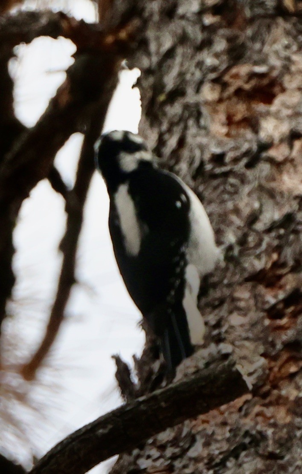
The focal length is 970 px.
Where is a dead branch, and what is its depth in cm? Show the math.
Location: (71, 236)
Edges: (30, 379), (104, 96)
Size in pixels = √((104 − 30)² + (379 − 96)²) = 293 px
Physical size ≈ 23.0 cm
Distance = focal length × physical size / size in pixels = 970 × 23.0 / 293 = 76.1 cm
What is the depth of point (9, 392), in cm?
76.4
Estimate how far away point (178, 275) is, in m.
0.653
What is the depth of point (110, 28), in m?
0.702
